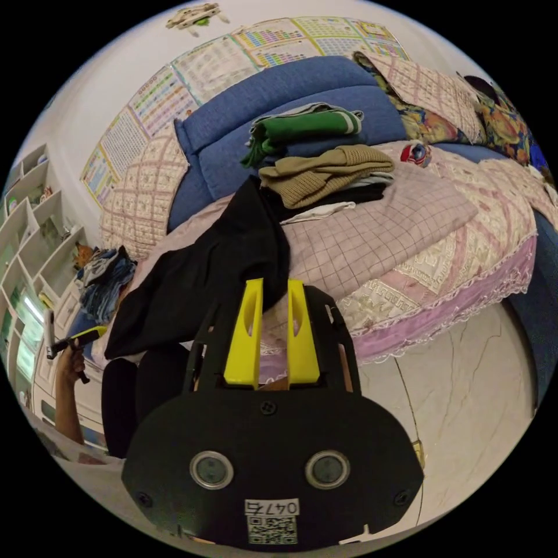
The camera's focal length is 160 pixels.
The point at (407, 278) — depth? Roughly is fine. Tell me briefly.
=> Measured from the camera, the point at (407, 278) is 8 inches away.
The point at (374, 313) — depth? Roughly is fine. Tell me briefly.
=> Measured from the camera, the point at (374, 313) is 9 inches away.
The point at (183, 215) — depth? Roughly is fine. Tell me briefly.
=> Measured from the camera, the point at (183, 215) is 30 inches away.
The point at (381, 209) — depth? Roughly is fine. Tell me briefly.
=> Measured from the camera, the point at (381, 209) is 10 inches away.
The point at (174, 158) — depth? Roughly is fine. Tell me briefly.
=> Measured from the camera, the point at (174, 158) is 24 inches away.
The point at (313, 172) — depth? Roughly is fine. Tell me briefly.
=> Measured from the camera, the point at (313, 172) is 10 inches away.
